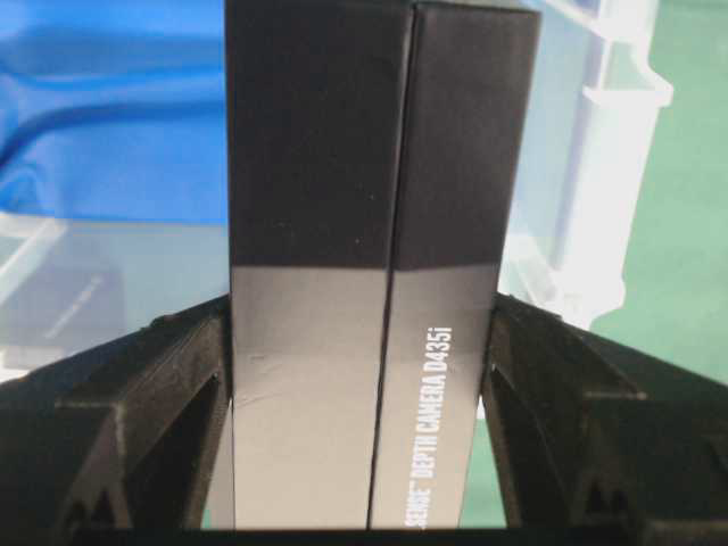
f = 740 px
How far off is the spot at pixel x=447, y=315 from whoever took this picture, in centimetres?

approx. 13.2cm

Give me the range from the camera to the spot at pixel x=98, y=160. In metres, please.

approx. 0.389m

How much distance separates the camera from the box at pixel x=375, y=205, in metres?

approx. 0.123m

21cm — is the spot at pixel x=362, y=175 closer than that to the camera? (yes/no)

yes

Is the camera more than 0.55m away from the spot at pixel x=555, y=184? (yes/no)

no

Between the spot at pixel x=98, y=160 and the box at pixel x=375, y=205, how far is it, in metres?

approx. 0.305m

